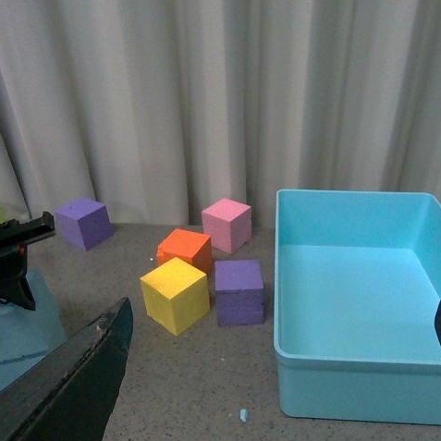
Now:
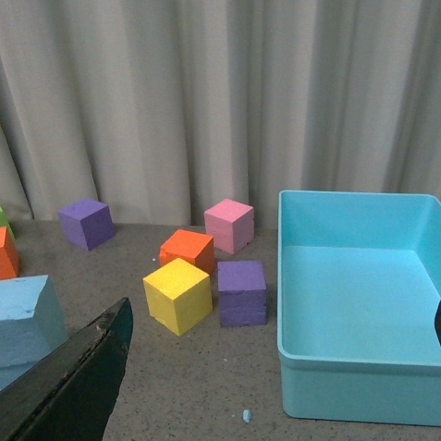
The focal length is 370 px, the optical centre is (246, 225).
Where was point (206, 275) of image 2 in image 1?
[203, 275]
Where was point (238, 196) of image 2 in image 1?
[235, 195]
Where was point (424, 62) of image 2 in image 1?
[422, 61]
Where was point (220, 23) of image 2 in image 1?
[217, 22]
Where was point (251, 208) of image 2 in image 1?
[248, 207]
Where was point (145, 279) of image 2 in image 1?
[142, 279]
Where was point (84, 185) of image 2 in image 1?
[82, 185]
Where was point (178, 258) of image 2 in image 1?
[176, 257]
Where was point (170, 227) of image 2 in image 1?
[168, 227]
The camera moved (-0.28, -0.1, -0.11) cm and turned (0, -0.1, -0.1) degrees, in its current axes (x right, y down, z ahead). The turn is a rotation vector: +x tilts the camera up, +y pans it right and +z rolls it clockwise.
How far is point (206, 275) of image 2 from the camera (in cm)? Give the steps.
In image 1: (203, 275)
Lens distortion: small
With the camera's turn undone = (203, 275) rotated by (0, 0.1, 0.1) degrees = (204, 275)
Parallax in x = 204 − 206 = -2 px, too small to triangulate
Depth ≈ 45.1 cm
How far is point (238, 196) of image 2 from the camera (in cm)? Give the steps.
In image 1: (235, 195)
Lens distortion: small
With the camera's turn undone = (235, 195) rotated by (0, 0.1, 0.1) degrees = (236, 195)
Parallax in x = 236 − 238 = -2 px, too small to triangulate
Depth ≈ 66.3 cm
